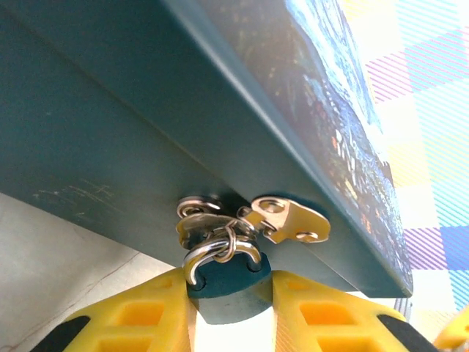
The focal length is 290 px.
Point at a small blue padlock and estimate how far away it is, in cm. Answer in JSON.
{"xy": [230, 292], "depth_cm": 7.7}
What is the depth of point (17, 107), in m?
0.05
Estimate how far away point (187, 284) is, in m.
0.08
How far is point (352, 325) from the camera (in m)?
0.06
